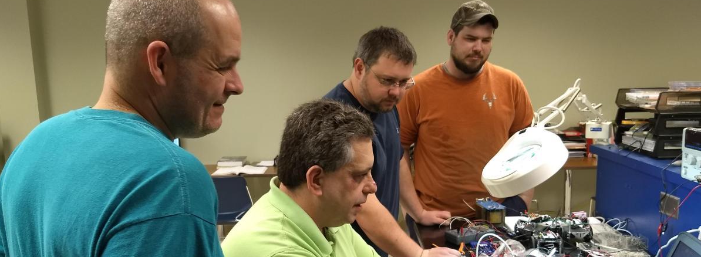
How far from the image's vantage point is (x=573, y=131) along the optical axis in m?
4.13

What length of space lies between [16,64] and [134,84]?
4365 mm

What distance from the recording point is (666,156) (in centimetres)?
173

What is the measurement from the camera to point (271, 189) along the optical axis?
3.82 ft

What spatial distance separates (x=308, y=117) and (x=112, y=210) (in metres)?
0.64

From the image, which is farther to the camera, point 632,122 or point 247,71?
point 247,71

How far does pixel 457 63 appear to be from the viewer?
91.5 inches

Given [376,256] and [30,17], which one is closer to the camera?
[376,256]

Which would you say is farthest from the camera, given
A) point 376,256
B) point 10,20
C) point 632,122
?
point 10,20

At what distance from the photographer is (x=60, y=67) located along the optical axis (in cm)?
429

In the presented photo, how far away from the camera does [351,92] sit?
1.81m

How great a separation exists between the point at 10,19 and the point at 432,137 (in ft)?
12.5

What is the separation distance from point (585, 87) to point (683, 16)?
1.03m

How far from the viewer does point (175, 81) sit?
629 mm

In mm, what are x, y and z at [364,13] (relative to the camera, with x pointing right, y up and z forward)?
(127, 1021, 4305)

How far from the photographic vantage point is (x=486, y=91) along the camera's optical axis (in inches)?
91.8

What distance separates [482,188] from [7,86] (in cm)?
407

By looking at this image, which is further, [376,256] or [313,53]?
[313,53]

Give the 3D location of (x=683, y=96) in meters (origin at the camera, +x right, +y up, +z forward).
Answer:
(1.22, 0.12, 1.78)

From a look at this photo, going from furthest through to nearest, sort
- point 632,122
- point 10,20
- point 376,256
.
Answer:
1. point 10,20
2. point 632,122
3. point 376,256

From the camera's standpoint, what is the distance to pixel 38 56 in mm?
4218

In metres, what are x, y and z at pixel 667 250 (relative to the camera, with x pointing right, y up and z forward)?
(1.07, -0.41, 1.64)

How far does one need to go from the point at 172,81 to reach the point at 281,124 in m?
3.87
